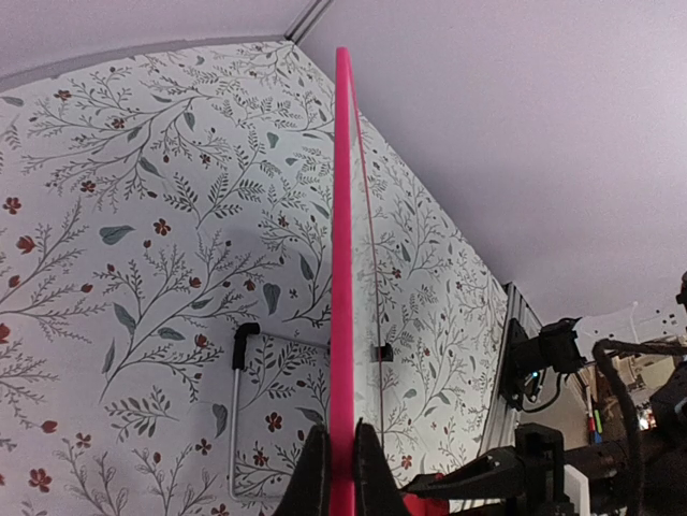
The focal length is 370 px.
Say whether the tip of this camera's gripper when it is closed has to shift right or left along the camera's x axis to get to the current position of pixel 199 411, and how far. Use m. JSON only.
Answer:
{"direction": "left", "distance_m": 0.111}

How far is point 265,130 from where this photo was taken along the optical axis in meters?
0.468

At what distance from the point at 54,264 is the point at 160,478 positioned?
0.182 meters

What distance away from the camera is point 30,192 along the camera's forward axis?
23.2 centimetres

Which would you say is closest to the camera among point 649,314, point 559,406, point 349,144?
point 349,144

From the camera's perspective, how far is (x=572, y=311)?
73.2 centimetres

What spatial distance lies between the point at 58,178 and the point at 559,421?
0.927 meters

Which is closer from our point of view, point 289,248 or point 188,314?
point 188,314

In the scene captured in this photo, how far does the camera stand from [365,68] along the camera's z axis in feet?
2.244

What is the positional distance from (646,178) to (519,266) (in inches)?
13.38

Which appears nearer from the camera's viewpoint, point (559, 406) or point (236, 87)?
point (236, 87)

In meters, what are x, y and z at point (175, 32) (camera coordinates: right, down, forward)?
(-0.238, -0.318, 0.427)

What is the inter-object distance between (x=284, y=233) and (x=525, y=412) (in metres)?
0.527

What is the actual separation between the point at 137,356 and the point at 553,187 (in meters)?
0.720

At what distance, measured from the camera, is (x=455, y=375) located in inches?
18.93

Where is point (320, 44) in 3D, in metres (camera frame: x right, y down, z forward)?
(-0.043, -0.445, 0.697)

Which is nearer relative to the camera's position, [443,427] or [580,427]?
[443,427]

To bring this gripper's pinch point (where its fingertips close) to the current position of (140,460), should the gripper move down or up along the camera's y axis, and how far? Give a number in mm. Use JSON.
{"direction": "down", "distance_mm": 97}

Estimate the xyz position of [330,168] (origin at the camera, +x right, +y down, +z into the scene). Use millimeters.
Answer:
(-15, -123, 521)

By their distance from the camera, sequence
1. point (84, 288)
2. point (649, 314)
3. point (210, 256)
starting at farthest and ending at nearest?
point (649, 314), point (210, 256), point (84, 288)

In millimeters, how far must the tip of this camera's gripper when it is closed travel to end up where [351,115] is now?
141

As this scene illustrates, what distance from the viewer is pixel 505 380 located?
554 mm

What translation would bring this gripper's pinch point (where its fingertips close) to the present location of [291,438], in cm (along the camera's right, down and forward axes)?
(-4.3, 11.1, 19.9)

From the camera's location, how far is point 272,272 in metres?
0.368

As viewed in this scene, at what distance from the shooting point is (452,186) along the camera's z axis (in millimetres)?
728

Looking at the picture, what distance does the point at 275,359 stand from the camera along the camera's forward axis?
323 mm

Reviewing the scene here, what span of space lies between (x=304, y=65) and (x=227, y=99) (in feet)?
0.838
